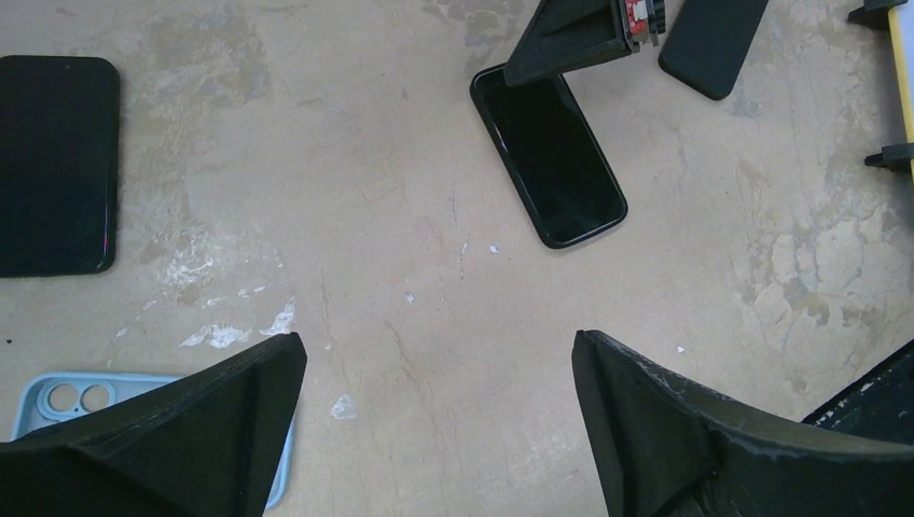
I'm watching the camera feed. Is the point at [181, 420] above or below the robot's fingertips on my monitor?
below
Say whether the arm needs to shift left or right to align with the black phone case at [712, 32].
right
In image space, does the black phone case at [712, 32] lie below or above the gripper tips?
above
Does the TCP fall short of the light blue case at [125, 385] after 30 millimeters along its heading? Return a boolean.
true
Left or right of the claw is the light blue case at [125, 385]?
left
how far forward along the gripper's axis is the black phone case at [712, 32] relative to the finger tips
0.348 meters
